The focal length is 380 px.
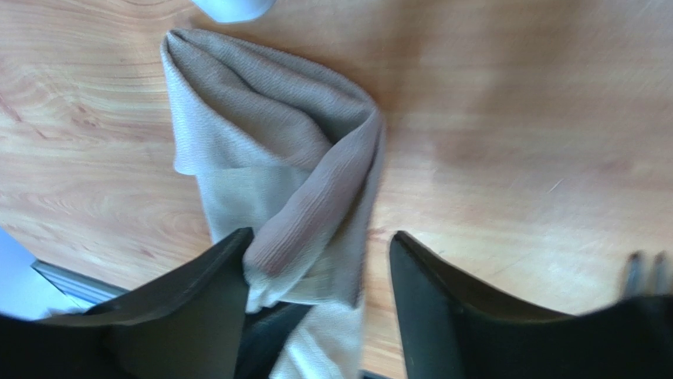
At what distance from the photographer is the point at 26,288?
0.638 meters

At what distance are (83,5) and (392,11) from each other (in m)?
0.146

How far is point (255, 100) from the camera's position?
153 mm

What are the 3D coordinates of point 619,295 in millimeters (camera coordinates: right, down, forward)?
(124, 47, 169)

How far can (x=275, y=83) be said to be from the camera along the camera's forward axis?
14.9cm

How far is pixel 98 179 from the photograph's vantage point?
11.49 inches

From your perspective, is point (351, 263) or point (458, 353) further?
point (351, 263)

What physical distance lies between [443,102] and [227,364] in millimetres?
112

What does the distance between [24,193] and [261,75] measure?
386mm

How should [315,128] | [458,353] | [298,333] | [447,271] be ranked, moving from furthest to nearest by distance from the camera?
[298,333], [315,128], [447,271], [458,353]

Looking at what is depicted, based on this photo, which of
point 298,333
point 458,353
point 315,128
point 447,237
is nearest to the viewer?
point 458,353

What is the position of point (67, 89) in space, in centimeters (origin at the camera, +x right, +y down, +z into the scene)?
(-16.3, -6.1, 22.0)

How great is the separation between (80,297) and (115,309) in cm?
74.2

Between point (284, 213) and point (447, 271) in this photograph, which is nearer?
point (447, 271)

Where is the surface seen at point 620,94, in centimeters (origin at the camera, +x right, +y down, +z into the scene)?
(8.3, -2.8, 11.4)

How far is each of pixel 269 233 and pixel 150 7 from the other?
0.362 feet

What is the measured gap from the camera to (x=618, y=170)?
13.0 centimetres

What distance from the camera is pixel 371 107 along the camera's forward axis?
0.144 metres

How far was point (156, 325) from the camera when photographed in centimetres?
6.3

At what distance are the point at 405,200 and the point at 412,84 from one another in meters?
0.060

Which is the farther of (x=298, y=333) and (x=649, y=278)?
(x=298, y=333)

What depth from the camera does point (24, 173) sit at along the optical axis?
0.344m

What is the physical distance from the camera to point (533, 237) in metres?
0.165
